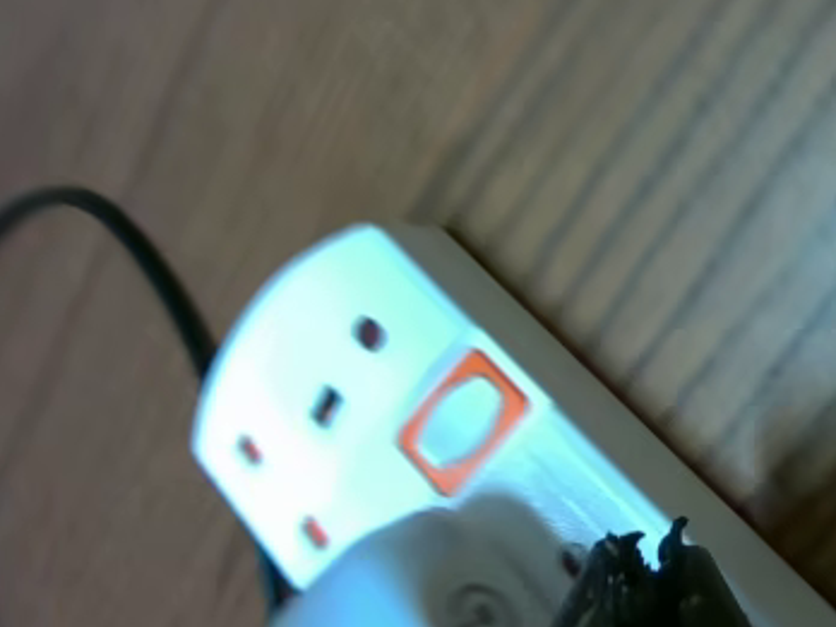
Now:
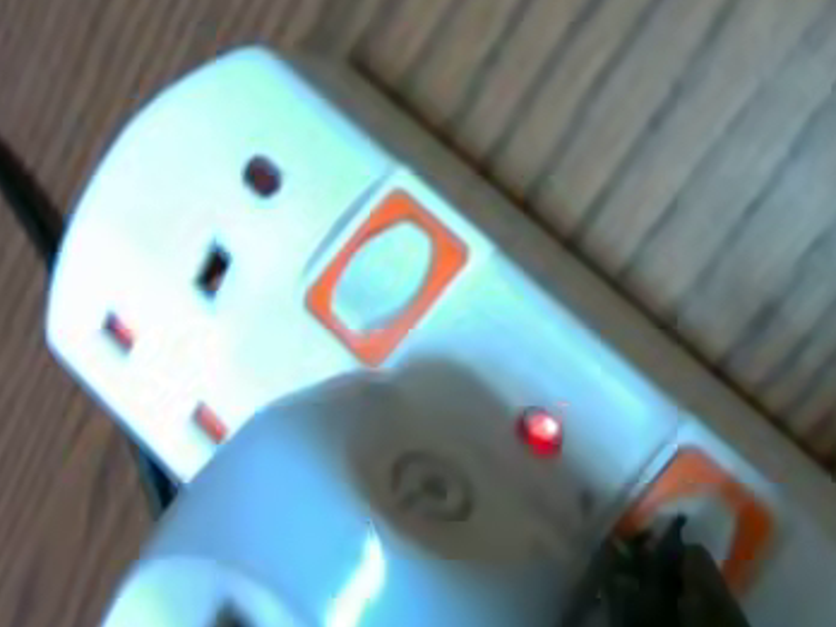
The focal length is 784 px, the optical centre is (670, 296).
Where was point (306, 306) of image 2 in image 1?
[397, 442]
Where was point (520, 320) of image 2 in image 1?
[568, 466]
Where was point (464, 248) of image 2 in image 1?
[526, 400]
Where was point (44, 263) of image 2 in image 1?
[196, 383]
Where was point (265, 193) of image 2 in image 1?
[370, 347]
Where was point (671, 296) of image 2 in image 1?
[703, 443]
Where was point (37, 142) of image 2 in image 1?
[202, 277]
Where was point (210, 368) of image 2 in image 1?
[319, 488]
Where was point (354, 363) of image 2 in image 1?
[431, 495]
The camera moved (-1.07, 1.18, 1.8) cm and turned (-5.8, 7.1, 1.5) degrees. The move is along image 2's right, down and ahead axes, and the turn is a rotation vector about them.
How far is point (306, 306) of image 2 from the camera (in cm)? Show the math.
In image 1: (397, 442)
Lens distortion: small
Corrected for the turn = (397, 442) rotated by (5.8, -7.1, -1.5) degrees = (291, 375)
Parallax in y = 375 − 306 = 69 px
Pixels from centre = 375 − 296 = 79 px
Depth = (focal length × move down − pixels from centre × move ahead) / parallax = (784 × 1.18 − 79 × 1.8) / 69 = (925.12 − 142.2) / 69 = 782.92 / 69 = 11.3 cm
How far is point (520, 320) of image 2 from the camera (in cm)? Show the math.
In image 1: (568, 466)
Lens distortion: small
Corrected for the turn = (568, 466) rotated by (5.8, -7.1, -1.5) degrees = (473, 391)
Parallax in y = 391 − 320 = 71 px
Pixels from centre = 391 − 296 = 95 px
Depth = (focal length × move down − pixels from centre × move ahead) / parallax = (784 × 1.18 − 95 × 1.8) / 71 = (925.12 − 171) / 71 = 754.12 / 71 = 10.6 cm
